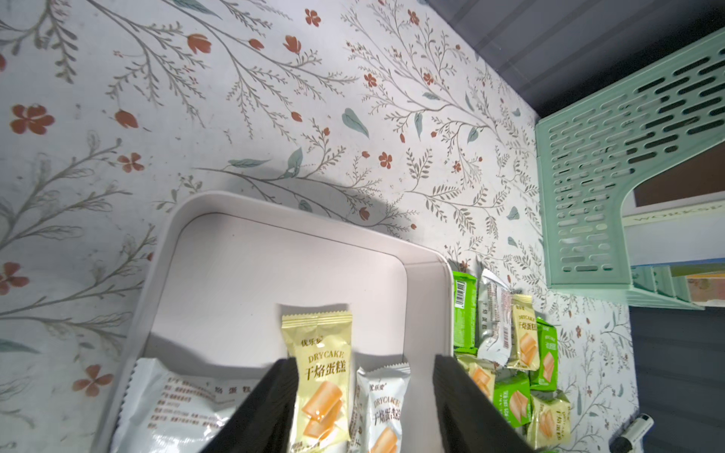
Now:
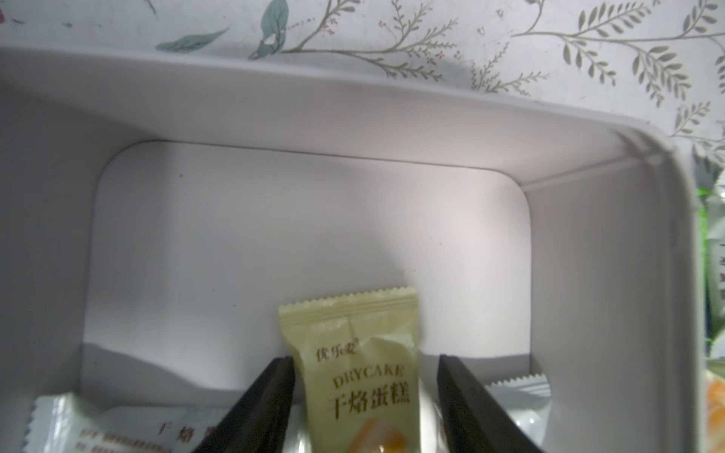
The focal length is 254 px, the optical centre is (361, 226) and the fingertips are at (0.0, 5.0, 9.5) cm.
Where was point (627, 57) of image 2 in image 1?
[451, 210]
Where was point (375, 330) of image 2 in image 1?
[330, 332]
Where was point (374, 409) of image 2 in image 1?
[327, 375]
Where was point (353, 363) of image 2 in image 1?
[319, 349]
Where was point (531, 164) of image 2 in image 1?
[407, 256]
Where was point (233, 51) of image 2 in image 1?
[271, 171]
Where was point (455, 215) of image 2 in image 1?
[374, 276]
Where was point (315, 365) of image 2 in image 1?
[300, 349]
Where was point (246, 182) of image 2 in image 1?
[268, 244]
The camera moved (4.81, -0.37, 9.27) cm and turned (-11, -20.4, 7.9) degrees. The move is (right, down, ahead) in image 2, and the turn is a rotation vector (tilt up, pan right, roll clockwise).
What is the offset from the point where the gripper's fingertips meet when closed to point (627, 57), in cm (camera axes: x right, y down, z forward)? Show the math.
Same point in image 1: (451, 210)
Lens distortion: small, but non-square pixels can throw off triangulation
Estimated depth ≈ 13.5 cm
Right of the camera ≈ 14.2 cm
Down from the camera ≈ -8.4 cm
Offset = (right, down, depth) − fingertips = (14.2, -8.4, 13.5) − (0.0, 5.0, 9.5) = (14.2, -13.4, 4.0) cm
Between the fingers? no
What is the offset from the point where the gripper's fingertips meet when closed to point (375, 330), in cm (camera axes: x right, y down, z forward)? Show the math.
Same point in image 1: (330, 332)
Lens distortion: small
Without the rotation = (330, 332) rotated by (11, 20.4, -7.9) degrees = (432, 277)
Disparity in x = 432 − 375 = 57 px
Pixels from centre = 432 − 361 = 71 px
Depth = (focal length × move right − pixels from centre × move ahead) / disparity = (254 × 4.81 − 71 × 9.27) / 57 = (1221.74 − 658.17) / 57 = 563.57 / 57 = 9.9 cm
Right of the camera ≈ 0.6 cm
Down from the camera ≈ 3.8 cm
Offset = (right, down, depth) − fingertips = (0.6, 3.8, 9.9) − (0.0, 5.0, 9.5) = (0.6, -1.2, 0.4) cm
Between the fingers? maybe
